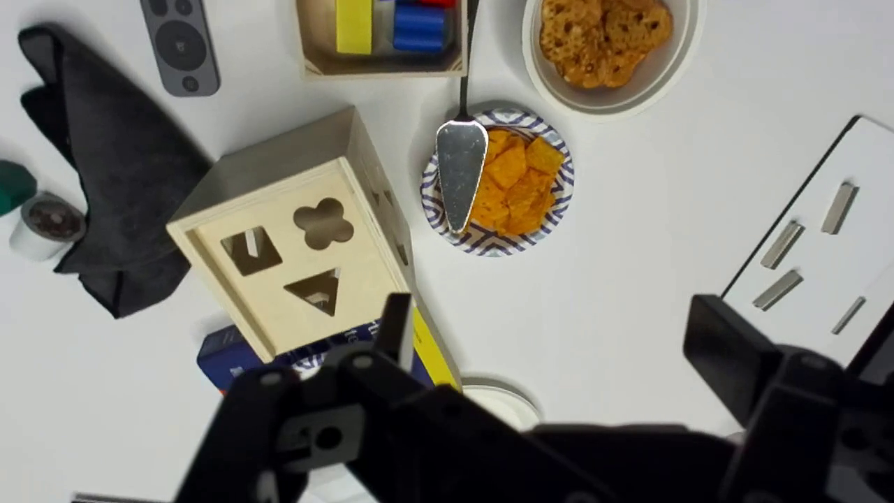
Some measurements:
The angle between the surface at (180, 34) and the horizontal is 3 degrees.
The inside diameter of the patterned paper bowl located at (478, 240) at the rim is 13.5 cm.
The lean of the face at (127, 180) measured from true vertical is 82 degrees.
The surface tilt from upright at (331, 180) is 80 degrees.
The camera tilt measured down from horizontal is 60 degrees.
